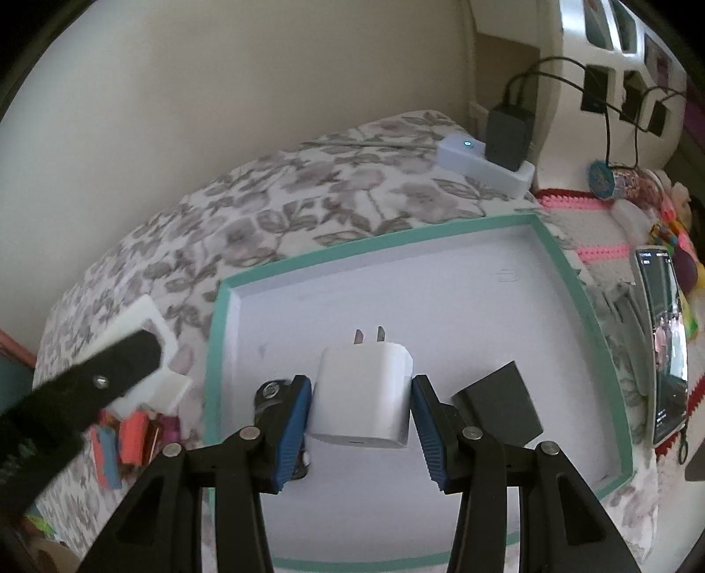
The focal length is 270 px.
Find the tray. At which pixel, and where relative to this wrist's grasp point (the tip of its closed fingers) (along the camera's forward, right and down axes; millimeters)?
[397,247], offset (92, 32, -89)

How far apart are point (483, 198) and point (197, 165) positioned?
1.620ft

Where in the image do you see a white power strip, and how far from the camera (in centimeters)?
(480, 163), 24.8 centimeters

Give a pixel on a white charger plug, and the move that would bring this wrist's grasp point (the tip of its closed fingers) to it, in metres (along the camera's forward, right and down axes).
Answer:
(361, 397), offset (-0.027, 0.001, -0.003)

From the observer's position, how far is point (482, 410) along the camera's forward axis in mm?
137

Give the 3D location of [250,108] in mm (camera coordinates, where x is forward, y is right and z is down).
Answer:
(349, -187, -354)

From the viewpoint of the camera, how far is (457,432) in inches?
2.94

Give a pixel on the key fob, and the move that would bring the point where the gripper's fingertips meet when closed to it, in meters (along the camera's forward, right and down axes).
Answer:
(269, 395), offset (0.049, -0.063, 0.023)

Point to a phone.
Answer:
(665, 344)

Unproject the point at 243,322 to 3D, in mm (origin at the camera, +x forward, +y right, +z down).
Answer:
(237, -105, 11)

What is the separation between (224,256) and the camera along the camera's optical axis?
11.38 inches

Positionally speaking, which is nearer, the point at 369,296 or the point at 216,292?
the point at 369,296

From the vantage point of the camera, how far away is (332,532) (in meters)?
0.14

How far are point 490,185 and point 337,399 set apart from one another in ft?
0.94

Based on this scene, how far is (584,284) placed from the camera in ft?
0.61

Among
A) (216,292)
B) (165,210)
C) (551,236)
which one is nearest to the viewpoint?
(551,236)

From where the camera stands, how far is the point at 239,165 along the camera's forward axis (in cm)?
43.0

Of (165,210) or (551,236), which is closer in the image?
(551,236)

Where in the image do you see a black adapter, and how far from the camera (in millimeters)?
(498, 414), 133 millimeters

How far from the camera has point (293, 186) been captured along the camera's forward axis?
32.7 cm

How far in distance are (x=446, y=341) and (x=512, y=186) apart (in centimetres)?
19.7

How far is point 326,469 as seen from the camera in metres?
0.17

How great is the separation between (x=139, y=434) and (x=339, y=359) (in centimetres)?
23.0
